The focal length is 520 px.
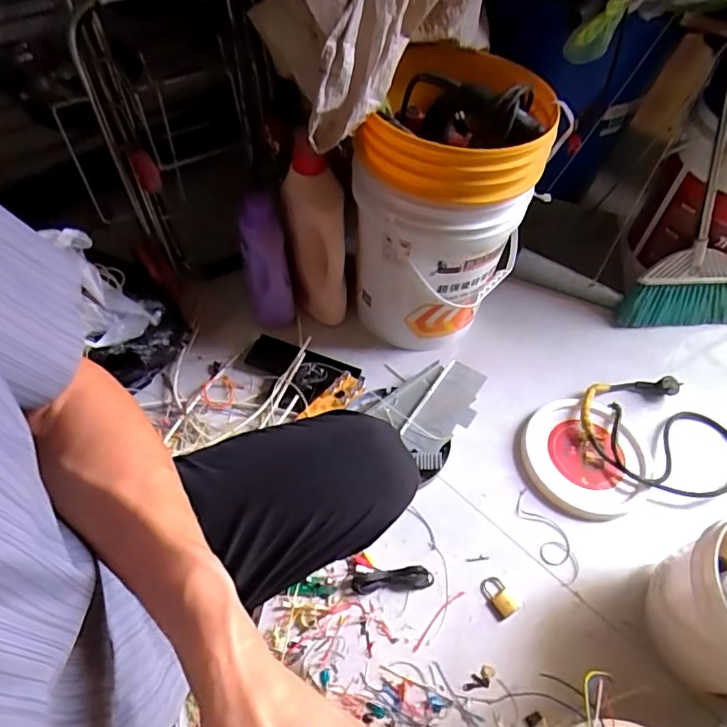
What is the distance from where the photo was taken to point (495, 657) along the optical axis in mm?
748

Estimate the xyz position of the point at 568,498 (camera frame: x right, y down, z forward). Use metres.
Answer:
(0.354, 0.234, 0.900)

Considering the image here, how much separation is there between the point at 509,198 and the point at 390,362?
40.5 centimetres

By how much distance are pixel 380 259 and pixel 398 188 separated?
0.172 m

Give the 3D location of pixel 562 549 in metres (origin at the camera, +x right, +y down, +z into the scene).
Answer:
(0.325, 0.303, 0.849)

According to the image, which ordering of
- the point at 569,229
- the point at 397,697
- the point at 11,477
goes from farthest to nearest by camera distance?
the point at 569,229 > the point at 397,697 > the point at 11,477

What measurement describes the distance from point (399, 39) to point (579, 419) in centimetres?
70.3

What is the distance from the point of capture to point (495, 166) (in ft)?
2.301

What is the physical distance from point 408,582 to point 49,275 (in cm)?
66.5

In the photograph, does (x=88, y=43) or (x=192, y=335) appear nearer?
(x=88, y=43)

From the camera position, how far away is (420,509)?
87.5 centimetres

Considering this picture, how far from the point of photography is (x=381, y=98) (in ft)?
2.228

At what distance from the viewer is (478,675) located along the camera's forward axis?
733 millimetres

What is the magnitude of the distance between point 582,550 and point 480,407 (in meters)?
0.287

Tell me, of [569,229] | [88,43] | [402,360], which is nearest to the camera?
[88,43]

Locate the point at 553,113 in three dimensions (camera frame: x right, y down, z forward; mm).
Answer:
(288, -379, 788)

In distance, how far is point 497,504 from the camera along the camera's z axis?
896 millimetres

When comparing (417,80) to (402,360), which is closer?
(417,80)

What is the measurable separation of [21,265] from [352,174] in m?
0.608

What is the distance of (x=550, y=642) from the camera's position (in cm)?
76.1

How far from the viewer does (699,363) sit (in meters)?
1.644

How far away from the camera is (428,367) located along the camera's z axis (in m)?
1.001

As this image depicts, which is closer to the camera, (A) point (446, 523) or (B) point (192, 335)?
(A) point (446, 523)
